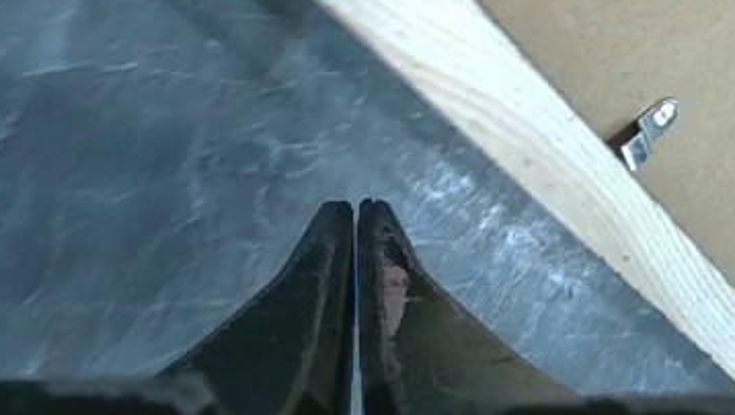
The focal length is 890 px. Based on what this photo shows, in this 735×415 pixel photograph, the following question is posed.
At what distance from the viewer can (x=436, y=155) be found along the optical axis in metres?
0.166

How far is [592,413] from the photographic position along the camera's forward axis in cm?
3.4

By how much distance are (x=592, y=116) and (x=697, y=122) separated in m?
0.028

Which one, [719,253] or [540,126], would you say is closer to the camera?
[540,126]

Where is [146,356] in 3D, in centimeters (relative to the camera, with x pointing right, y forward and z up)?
(-4.0, 16.4, -2.6)

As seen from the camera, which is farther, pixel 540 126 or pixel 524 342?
pixel 524 342

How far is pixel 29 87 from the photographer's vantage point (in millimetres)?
126

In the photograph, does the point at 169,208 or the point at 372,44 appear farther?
the point at 169,208

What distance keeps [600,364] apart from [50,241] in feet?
0.467

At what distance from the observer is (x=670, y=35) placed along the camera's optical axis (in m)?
0.160

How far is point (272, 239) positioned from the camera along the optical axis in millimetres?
161

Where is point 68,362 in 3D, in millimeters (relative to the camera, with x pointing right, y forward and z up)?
(-52, 157, -26)

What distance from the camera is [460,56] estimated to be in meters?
0.130

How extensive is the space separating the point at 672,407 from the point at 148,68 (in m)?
0.111

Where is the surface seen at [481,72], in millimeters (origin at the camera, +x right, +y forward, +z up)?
(17, 134, 21)

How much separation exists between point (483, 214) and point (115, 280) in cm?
7.2

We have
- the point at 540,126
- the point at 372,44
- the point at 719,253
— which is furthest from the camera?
the point at 719,253

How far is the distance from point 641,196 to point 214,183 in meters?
0.079

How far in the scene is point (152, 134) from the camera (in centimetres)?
13.9

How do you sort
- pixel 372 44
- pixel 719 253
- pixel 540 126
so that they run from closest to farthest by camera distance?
pixel 372 44, pixel 540 126, pixel 719 253

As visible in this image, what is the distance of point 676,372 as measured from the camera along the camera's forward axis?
0.803ft

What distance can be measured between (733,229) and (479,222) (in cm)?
6.4

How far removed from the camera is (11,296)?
145 mm
